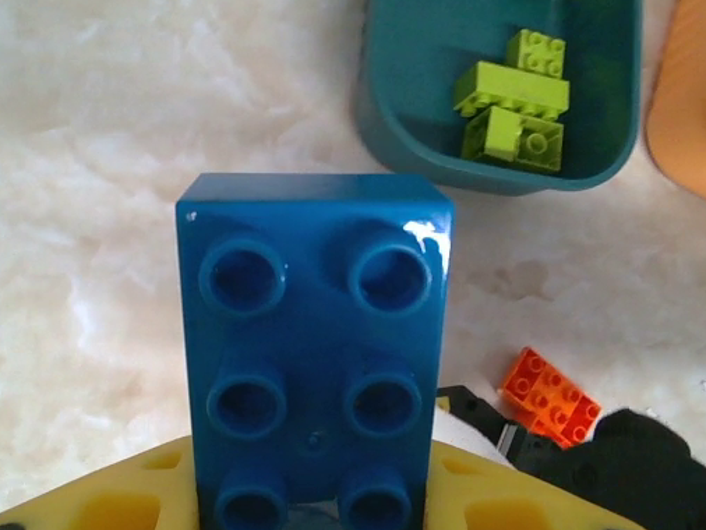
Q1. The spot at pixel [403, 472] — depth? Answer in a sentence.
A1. I'd estimate 7.5 cm.

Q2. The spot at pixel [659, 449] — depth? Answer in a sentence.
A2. I'd estimate 13.5 cm.

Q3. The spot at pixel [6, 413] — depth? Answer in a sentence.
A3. I'd estimate 26.8 cm.

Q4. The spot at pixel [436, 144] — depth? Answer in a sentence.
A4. I'd estimate 35.9 cm.

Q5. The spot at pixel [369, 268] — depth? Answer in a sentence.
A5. I'd estimate 6.8 cm.

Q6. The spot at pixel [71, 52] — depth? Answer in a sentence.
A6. I'd estimate 30.0 cm.

